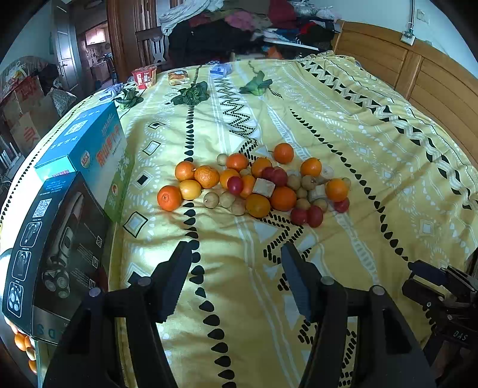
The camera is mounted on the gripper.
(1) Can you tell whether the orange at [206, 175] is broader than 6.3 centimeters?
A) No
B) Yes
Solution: A
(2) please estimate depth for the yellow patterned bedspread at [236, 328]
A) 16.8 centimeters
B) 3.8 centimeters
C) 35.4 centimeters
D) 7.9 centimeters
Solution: A
